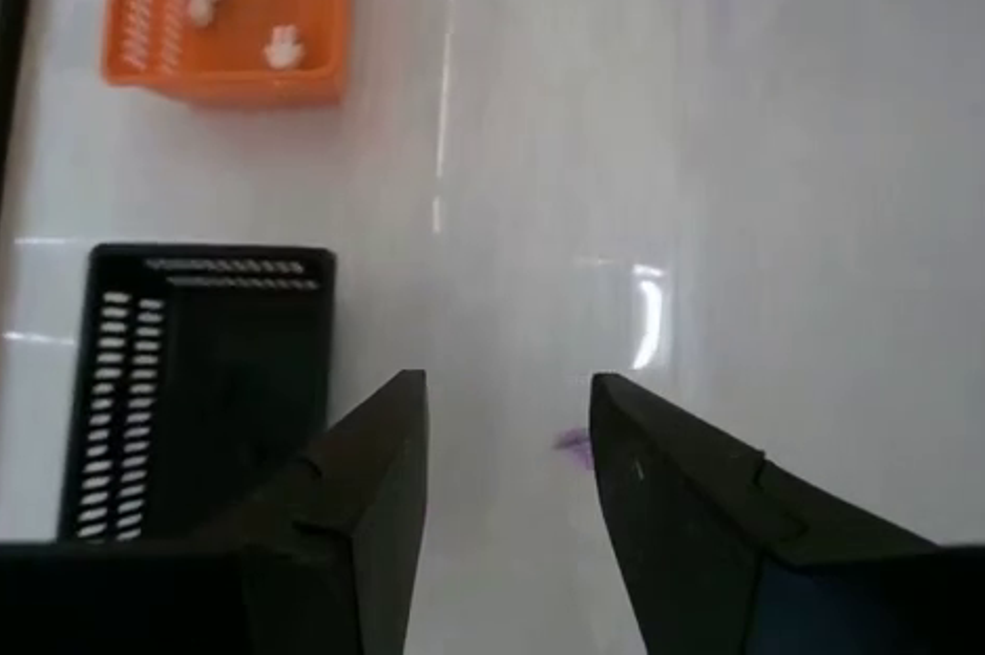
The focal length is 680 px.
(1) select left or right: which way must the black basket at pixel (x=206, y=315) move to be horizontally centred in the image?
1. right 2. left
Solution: 1
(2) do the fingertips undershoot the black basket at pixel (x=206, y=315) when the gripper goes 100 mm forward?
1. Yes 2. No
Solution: 1
